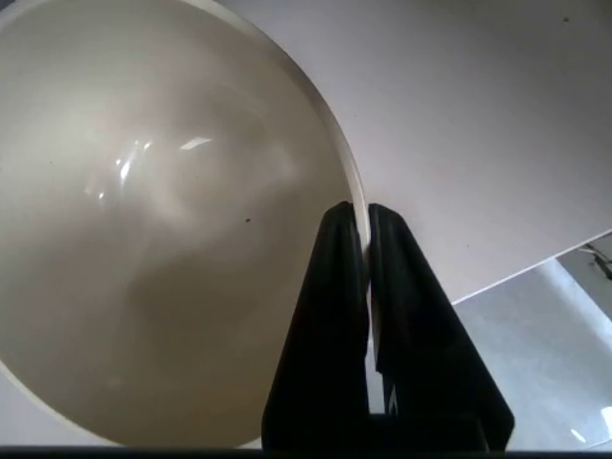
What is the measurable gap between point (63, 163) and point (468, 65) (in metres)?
0.17

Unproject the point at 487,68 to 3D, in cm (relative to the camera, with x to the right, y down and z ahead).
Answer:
(8.0, -7.1, 17.7)

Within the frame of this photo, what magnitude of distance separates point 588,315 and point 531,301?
7.1cm

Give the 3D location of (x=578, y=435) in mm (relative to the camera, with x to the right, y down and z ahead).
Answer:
(346, 262, 505)

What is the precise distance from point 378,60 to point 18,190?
165mm

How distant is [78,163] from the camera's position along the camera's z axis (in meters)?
0.16

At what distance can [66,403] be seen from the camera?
0.457ft

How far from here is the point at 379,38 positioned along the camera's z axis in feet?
0.69

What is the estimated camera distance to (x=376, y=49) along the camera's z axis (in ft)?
0.69

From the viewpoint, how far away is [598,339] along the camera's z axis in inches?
20.16

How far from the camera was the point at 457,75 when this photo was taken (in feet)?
0.59

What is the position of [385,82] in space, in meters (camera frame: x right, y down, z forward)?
(0.039, -0.072, 0.201)

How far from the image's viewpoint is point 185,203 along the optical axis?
17.5 cm

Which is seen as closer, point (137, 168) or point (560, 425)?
point (137, 168)

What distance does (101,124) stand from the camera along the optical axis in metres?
0.16

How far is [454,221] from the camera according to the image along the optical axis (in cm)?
18.0

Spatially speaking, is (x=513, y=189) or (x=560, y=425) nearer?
(x=513, y=189)

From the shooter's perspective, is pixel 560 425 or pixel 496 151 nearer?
pixel 496 151

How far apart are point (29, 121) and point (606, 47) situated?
22.6 cm

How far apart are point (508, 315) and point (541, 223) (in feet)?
1.44

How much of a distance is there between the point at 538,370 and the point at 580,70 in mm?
484
